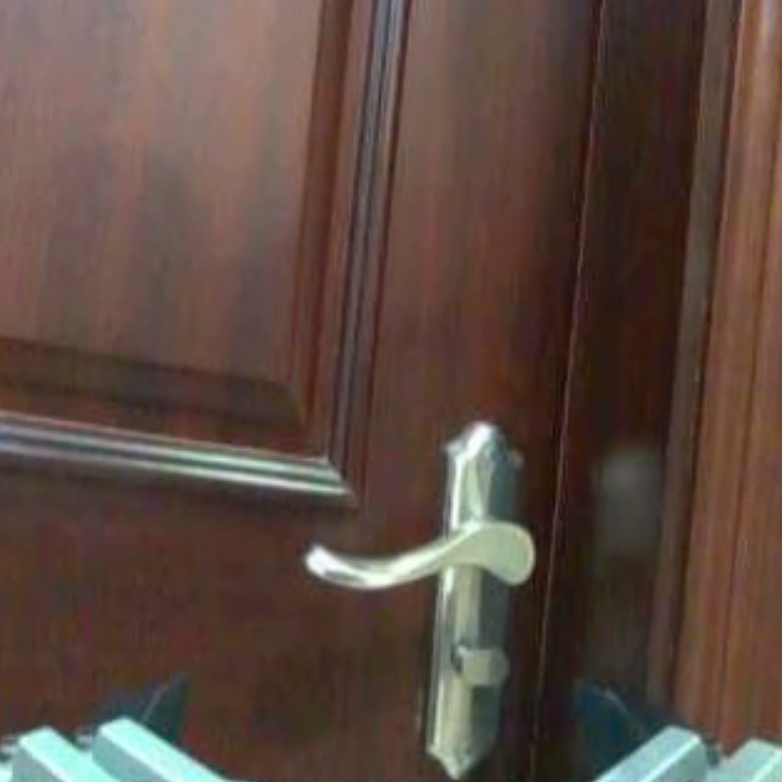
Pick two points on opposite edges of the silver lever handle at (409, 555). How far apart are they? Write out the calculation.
Physical size: about 12.1 cm
Edge pixels: (304, 560), (533, 551)
Size in pixels = sqrt((533 - 304)^2 + (560 - 551)^2) = 229 px
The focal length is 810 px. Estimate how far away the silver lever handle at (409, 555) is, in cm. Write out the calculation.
Distance from the camera = focal length * physical size / size in pixels = 810 * 12.1 / 229 = 42.8 cm
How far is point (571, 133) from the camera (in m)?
0.471
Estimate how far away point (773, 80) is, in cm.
37.0
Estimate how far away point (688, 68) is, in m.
0.399
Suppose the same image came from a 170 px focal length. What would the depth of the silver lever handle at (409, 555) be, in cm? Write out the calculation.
Distance from the camera = focal length * physical size / size in pixels = 170 * 12.1 / 229 = 9.0 cm
